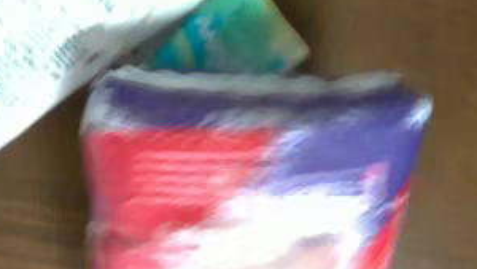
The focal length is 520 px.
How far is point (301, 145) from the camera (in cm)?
18.0
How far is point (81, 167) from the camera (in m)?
0.249
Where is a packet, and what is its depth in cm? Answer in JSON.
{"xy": [250, 166], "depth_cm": 18.1}
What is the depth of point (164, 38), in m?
0.216
